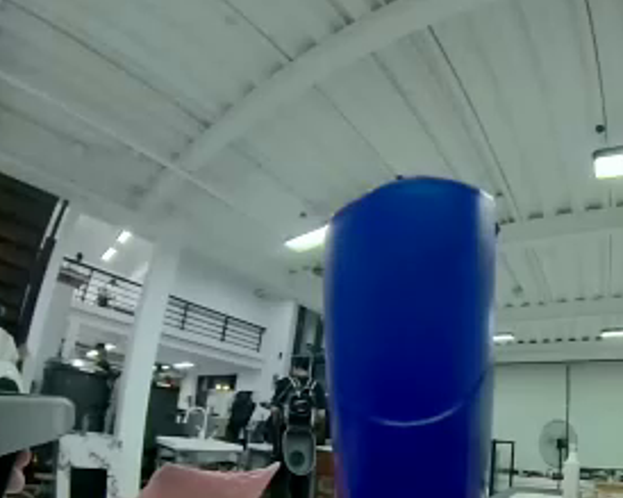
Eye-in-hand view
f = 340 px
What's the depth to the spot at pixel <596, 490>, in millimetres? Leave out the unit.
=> 2960
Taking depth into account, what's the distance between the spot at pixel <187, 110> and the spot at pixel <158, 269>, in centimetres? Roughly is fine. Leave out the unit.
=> 160
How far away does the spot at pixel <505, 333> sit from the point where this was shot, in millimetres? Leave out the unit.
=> 4560
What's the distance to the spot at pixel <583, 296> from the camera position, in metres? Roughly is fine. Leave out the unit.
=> 3.42
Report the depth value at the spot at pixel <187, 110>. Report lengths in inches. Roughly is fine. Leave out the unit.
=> 100
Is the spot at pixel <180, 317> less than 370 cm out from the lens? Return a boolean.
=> False
